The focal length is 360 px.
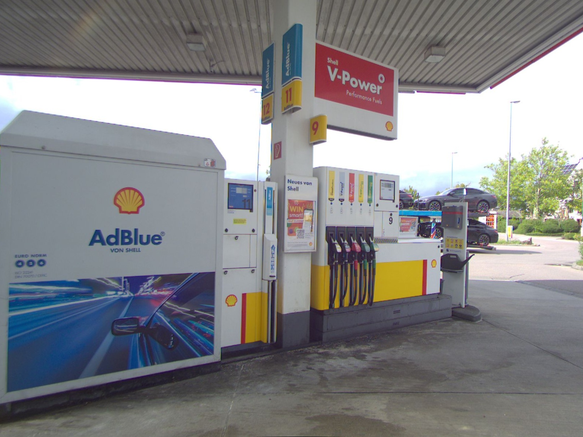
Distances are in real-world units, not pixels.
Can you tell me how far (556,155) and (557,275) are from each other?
56.3m

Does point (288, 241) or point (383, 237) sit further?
point (383, 237)

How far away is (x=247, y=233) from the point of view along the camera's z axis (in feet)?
13.0

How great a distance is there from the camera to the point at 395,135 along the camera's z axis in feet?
17.2

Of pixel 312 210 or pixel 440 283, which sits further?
pixel 440 283

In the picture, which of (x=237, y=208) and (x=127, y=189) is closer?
(x=127, y=189)

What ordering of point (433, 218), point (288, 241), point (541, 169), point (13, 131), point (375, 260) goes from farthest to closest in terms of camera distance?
1. point (541, 169)
2. point (433, 218)
3. point (375, 260)
4. point (288, 241)
5. point (13, 131)

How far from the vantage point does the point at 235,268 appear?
3884 mm

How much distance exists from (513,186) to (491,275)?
68316mm

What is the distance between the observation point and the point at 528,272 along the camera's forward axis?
1177 cm

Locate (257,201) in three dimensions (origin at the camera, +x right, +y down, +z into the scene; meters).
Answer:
(-0.38, -0.18, 4.02)

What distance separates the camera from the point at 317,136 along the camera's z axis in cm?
417

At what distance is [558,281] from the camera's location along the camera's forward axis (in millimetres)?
9783

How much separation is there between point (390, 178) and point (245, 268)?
2.45m

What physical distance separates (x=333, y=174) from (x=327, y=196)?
310mm

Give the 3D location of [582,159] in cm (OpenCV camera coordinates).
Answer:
(4960, -962, 5985)

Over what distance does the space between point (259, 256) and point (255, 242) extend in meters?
0.16

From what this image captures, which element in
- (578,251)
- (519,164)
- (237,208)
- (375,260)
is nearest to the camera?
(237,208)

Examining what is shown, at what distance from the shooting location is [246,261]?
3.95 metres

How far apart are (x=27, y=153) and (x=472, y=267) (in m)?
13.1

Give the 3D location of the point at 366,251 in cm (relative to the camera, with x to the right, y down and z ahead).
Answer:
(99, 42, 476)

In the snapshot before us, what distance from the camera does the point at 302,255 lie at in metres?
4.35

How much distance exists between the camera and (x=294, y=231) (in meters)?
4.22
